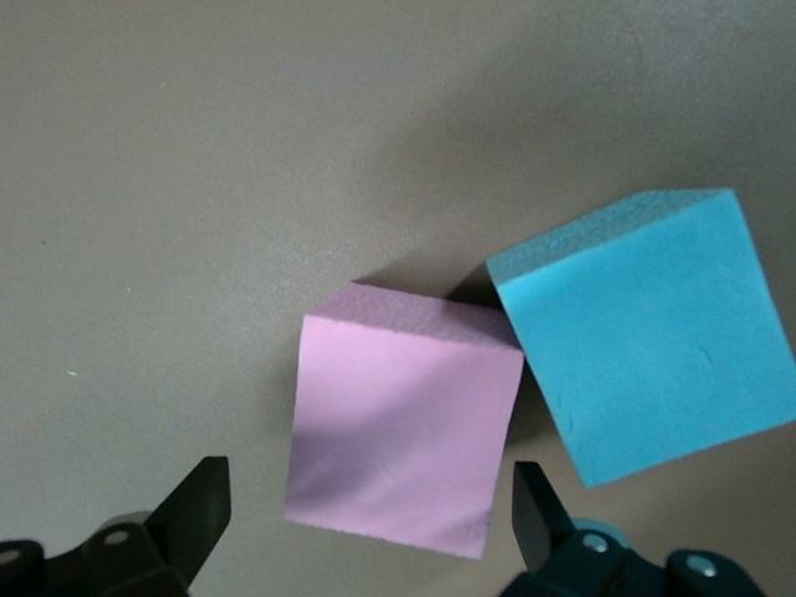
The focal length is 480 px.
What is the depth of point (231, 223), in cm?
18.4
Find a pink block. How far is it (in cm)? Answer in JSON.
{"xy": [411, 378], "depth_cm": 12.8}
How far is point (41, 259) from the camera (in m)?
0.195
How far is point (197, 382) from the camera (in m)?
0.199
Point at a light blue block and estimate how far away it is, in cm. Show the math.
Location: (639, 307)
Endpoints: (534, 370), (767, 289)
Apparent span = sqrt((767 - 534)**2 + (370 - 289)**2) = 247 px
Real span ~ 5.8 cm
Depth = focal length * real span / apparent span = 480 * 5.8 / 247 = 11.3 cm
